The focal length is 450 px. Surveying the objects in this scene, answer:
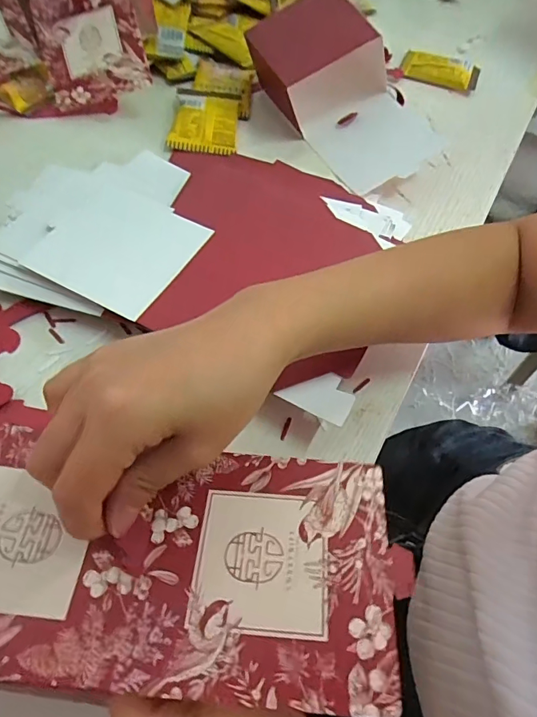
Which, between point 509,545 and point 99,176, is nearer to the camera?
point 509,545

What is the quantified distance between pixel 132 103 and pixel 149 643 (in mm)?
476

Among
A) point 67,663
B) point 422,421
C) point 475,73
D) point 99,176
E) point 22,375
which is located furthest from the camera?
point 422,421

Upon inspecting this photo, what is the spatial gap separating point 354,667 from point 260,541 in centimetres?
5.8

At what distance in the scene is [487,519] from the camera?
303 mm

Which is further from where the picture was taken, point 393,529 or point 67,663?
point 393,529

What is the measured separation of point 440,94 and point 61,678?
638 mm

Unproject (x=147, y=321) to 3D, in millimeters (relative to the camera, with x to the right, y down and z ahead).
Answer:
(-82, -25, 307)

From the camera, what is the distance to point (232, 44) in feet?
1.755

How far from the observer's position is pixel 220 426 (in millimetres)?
189

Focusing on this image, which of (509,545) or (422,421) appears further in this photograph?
(422,421)

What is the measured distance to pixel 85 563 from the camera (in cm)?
19.5

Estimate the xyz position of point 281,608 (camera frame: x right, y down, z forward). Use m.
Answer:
(0.005, 0.101, 0.184)

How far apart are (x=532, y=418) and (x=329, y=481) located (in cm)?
110.6

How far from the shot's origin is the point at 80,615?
0.184 metres

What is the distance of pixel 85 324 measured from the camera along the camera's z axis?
13.28 inches

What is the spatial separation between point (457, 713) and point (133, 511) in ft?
0.754

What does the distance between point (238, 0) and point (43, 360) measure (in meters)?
0.548

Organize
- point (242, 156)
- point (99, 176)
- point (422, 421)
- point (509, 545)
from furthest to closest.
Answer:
point (422, 421), point (242, 156), point (99, 176), point (509, 545)

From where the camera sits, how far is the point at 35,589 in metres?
0.187

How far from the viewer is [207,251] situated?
0.345 metres

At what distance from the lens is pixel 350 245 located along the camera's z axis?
13.97 inches

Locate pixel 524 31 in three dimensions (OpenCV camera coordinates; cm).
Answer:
(41.3, -52.8, 72.3)
